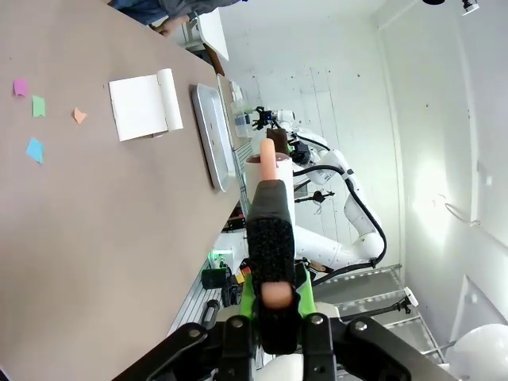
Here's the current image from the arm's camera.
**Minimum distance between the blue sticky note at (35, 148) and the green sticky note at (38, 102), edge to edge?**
1.0 in.

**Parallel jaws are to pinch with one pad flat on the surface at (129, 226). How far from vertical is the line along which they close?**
0 deg.

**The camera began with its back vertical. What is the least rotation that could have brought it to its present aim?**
9 deg.

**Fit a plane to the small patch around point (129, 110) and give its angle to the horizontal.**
48 deg.

